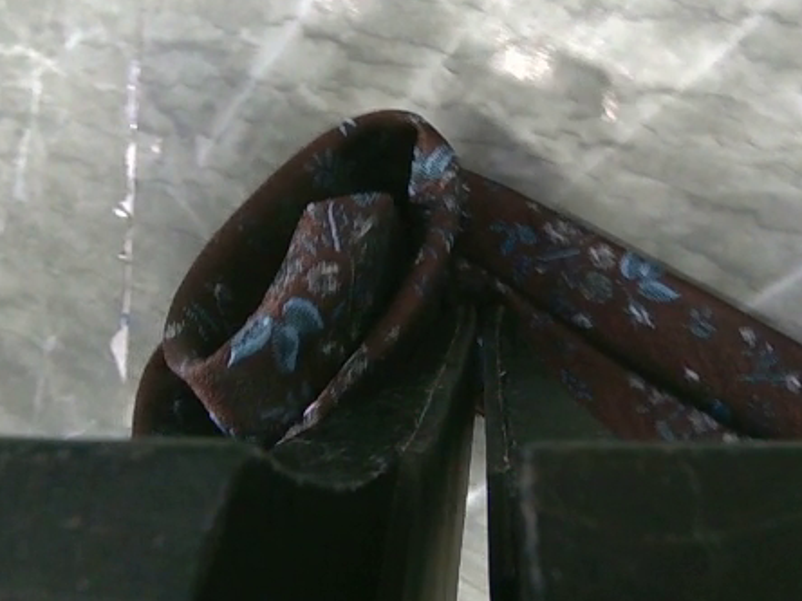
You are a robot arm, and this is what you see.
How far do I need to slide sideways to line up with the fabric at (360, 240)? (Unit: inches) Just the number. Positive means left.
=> 0.7
